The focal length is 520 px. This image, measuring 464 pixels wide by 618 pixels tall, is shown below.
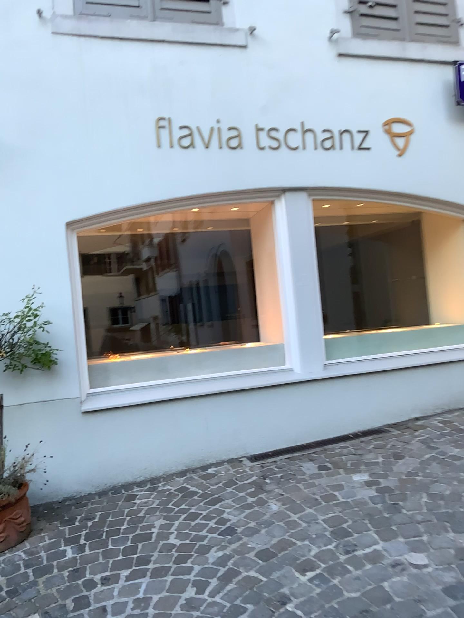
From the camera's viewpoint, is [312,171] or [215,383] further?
[312,171]

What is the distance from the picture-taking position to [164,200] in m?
3.43

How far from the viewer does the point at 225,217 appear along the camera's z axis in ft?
13.0

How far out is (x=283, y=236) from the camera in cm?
379

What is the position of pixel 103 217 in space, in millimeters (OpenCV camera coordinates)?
(-821, -550, 3330)

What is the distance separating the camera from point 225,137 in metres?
3.61

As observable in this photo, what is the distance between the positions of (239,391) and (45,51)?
2552 millimetres

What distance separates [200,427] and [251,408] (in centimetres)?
38

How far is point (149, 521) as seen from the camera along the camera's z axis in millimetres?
2775

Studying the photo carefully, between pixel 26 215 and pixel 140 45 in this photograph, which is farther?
pixel 140 45

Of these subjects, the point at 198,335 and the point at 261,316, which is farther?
the point at 261,316

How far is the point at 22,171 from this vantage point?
3209 mm

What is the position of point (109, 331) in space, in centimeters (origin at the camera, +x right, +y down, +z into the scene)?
(-83, 19, 352)

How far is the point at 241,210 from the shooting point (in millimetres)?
3891

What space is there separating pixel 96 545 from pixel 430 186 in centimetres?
343

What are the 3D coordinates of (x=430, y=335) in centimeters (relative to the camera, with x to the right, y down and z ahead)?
(163, 27, 423)

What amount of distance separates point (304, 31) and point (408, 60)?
884 millimetres

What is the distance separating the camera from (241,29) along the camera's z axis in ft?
12.1

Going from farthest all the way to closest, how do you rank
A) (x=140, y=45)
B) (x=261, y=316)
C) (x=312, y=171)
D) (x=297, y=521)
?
(x=261, y=316), (x=312, y=171), (x=140, y=45), (x=297, y=521)

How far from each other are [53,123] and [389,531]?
3.01 meters

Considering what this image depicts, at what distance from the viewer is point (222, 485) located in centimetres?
315

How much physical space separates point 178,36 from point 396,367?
9.36 feet

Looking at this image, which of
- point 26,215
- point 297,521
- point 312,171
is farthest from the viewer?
point 312,171
